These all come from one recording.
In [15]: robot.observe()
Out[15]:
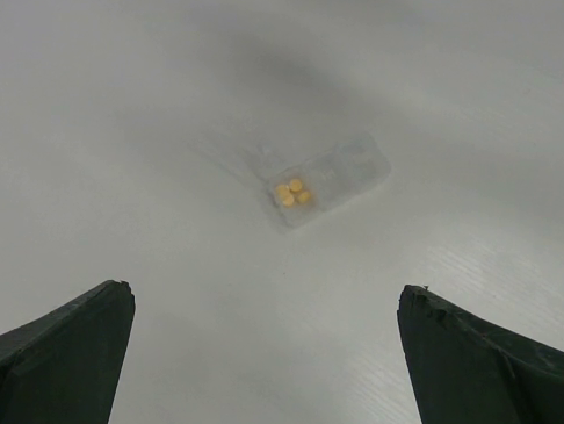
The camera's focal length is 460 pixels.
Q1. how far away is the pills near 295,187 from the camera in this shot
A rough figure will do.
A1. 14 inches

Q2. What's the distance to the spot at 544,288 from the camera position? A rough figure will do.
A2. 13 inches

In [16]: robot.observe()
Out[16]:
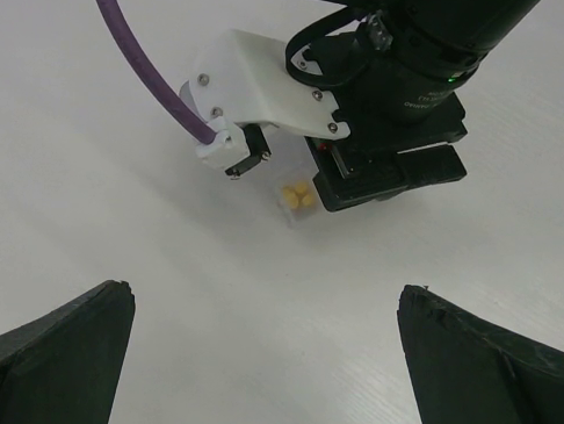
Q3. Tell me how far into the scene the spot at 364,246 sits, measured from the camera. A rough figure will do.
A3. 13 inches

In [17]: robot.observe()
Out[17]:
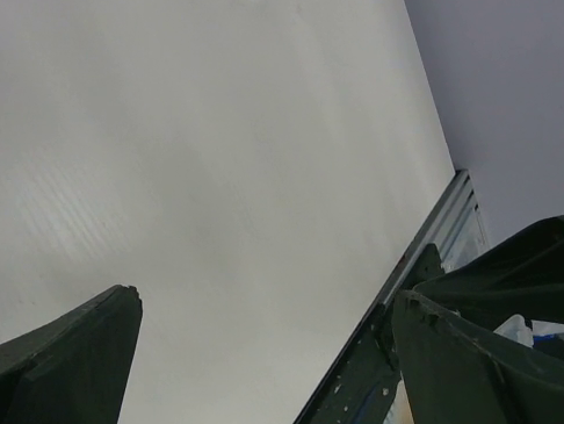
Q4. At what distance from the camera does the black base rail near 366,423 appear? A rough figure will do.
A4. 20 inches

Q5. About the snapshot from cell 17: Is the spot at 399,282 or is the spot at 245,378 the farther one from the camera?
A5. the spot at 399,282

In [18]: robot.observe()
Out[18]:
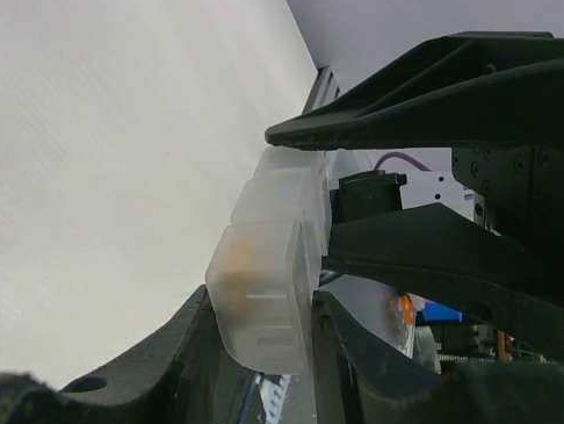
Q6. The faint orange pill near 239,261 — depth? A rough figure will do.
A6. 5 inches

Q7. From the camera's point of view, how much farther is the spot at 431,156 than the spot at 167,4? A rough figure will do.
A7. 16 inches

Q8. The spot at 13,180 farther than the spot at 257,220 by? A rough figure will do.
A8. 6 inches

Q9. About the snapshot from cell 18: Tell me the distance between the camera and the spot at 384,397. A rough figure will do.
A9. 2 inches

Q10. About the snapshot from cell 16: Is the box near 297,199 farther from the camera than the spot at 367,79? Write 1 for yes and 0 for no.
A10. 1

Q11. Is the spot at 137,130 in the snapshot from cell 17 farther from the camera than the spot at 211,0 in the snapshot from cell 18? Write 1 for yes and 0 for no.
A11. 0

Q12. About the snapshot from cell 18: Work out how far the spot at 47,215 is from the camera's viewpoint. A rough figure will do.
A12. 11 inches

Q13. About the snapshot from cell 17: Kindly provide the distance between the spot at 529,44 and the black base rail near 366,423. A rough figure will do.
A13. 22 inches

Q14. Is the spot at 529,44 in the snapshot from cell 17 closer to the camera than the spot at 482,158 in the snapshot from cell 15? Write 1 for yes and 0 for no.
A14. 0

